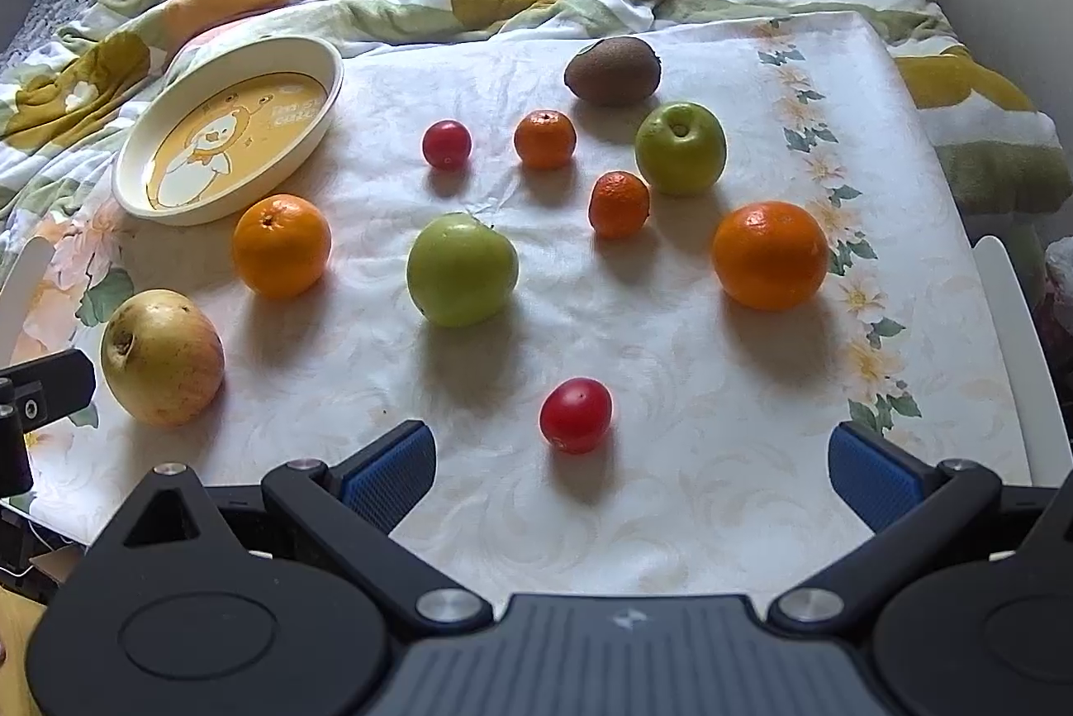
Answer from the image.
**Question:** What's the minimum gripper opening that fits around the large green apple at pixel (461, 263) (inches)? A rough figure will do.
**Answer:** 2 in

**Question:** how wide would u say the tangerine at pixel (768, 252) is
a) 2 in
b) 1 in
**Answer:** a

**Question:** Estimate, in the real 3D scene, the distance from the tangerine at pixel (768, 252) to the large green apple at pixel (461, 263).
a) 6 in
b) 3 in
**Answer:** a

